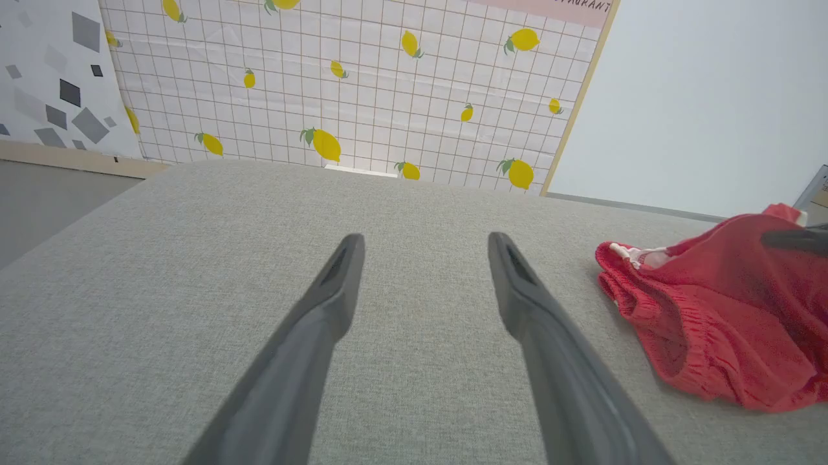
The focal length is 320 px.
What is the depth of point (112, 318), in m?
0.208
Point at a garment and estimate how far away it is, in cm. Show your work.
Location: (720, 296)
Endpoints: (705, 233), (743, 406)
Size in pixels = sqrt((743 - 705)^2 + (406 - 233)^2) = 177 px
True size ≈ 11.7 cm
Depth = focal length * true size / size in pixels = 320 * 11.7 / 177 = 21.2 cm
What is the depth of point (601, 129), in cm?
102.1
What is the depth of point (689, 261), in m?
0.231
